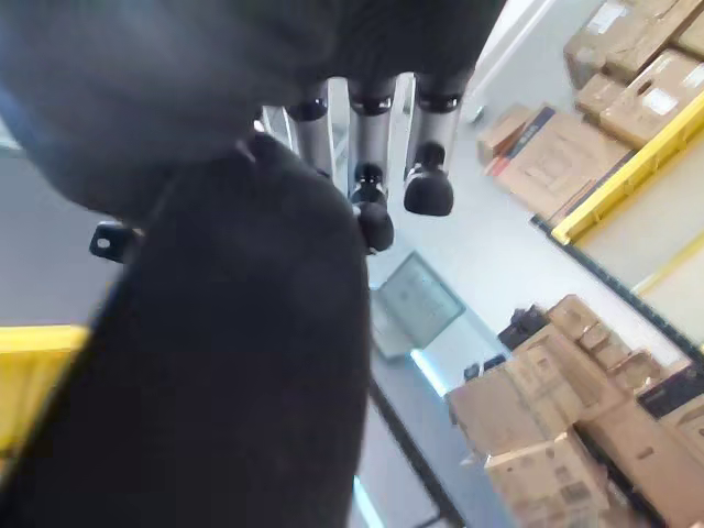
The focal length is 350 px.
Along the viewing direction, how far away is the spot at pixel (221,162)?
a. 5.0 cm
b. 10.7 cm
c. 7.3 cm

c

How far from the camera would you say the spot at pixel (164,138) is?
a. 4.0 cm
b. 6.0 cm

b

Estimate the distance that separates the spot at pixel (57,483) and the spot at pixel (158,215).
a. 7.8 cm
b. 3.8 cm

a

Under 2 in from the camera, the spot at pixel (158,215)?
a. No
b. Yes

a

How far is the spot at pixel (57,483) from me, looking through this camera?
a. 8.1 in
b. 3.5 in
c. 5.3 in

b

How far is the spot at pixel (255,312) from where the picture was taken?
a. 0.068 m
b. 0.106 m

a

